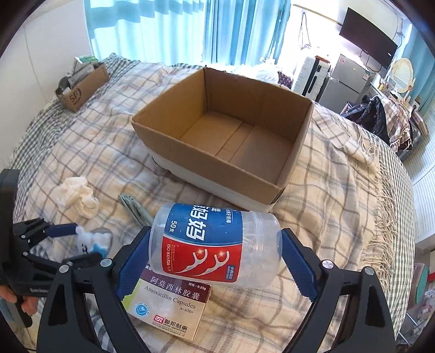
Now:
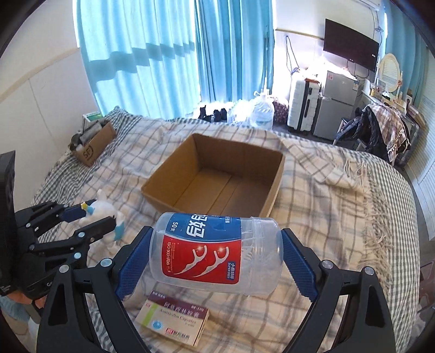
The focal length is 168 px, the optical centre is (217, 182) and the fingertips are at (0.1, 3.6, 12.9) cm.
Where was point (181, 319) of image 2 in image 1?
[175, 302]
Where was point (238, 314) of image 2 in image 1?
[250, 294]
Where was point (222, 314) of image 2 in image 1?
[229, 294]
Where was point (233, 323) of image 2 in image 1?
[242, 306]
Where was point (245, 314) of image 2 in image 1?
[258, 294]
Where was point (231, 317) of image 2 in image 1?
[241, 298]
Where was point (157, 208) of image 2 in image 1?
[149, 148]
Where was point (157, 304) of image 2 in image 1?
[141, 278]
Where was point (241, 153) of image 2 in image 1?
[260, 95]
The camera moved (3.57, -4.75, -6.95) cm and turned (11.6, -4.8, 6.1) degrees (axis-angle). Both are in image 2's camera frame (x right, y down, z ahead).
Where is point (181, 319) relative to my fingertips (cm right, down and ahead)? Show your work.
Match in image 1: (175, 302)
Lens distortion: too large to triangulate
Depth: about 18.8 cm
Right of the camera: about -5.4 cm
Down from the camera: about 21.1 cm
From the fingertips = (right, down, depth) - fingertips = (-5.4, 21.1, 18.8) - (0.1, 3.6, 12.9) = (-5.5, 17.5, 5.9) cm
Would the fingertips close on that exact spot? no
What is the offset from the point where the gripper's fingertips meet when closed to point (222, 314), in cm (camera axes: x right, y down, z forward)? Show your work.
Match in image 1: (229, 294)
Lens distortion: too large to triangulate
Depth: about 20.6 cm
Right of the camera: about 0.8 cm
Down from the camera: about 21.1 cm
From the fingertips = (right, down, depth) - fingertips = (0.8, 21.1, 20.6) - (0.1, 3.6, 12.9) = (0.7, 17.5, 7.7) cm
Would the fingertips close on that exact spot? no
